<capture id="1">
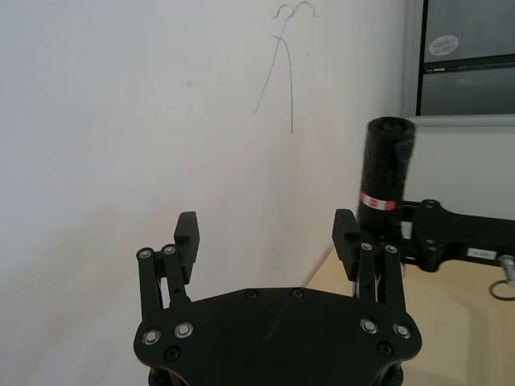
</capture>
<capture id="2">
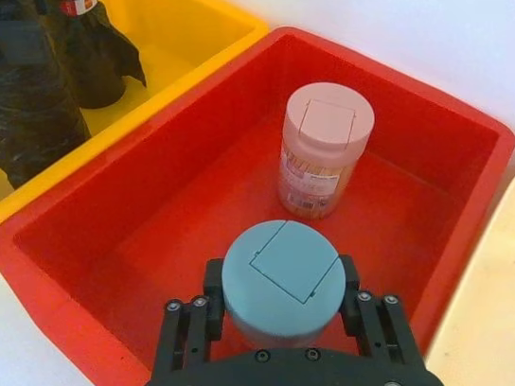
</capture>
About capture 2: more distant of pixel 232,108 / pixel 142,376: Pixel 232,108
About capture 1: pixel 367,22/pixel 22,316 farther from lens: Pixel 367,22
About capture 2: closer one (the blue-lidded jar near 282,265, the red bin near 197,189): The blue-lidded jar
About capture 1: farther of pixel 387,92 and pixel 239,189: Pixel 387,92
